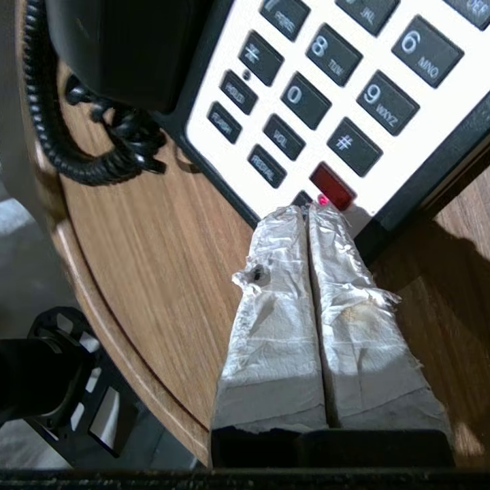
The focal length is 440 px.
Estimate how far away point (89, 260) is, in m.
0.272
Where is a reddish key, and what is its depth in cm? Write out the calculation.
Pixel: (333, 186)
Opposite edges: (314, 170), (350, 205)
Span in the image = √((350 − 314)² + (205 − 170)²) = 50 px
Actual span ≈ 1.5 cm
Depth = focal length × actual span / span in the image = 440 × 1.5 / 50 = 13.2 cm
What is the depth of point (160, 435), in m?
0.458
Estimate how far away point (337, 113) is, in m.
0.121
